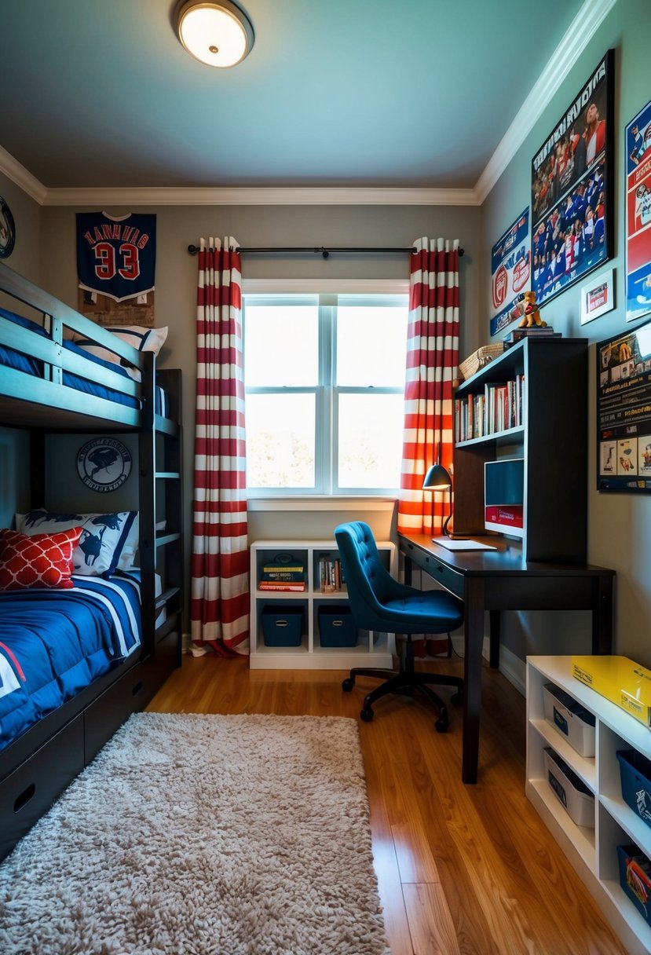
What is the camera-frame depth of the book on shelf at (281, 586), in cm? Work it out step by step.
Edge pixels: (258, 585), (305, 587)
Physical span parallel to the image plane ~ 28.8 cm
Span in pixels = sqrt((305 - 258)**2 + (587 - 585)**2) = 47 px
Focal length ~ 430 px
Distance = focal length * physical span / span in pixels = 430 * 28.8 / 47 = 263.5 cm
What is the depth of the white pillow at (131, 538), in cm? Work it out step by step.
Edge pixels: (138, 511), (122, 571)
Physical span parallel to the image plane ~ 34.4 cm
Span in pixels = sqrt((138 - 122)**2 + (571 - 511)**2) = 62 px
Distance = focal length * physical span / span in pixels = 430 * 34.4 / 62 = 238.6 cm
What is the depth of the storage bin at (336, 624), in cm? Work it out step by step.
Edge pixels: (338, 605), (338, 648)
Physical span parallel to the image plane ~ 26.1 cm
Span in pixels = 648 - 605 = 43 px
Distance = focal length * physical span / span in pixels = 430 * 26.1 / 43 = 261.0 cm
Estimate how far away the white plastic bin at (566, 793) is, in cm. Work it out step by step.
Edge pixels: (543, 752), (594, 824)
Physical span parallel to the image plane ~ 26.7 cm
Span in pixels = sqrt((594 - 543)**2 + (824 - 752)**2) = 88 px
Distance = focal length * physical span / span in pixels = 430 * 26.7 / 88 = 130.5 cm
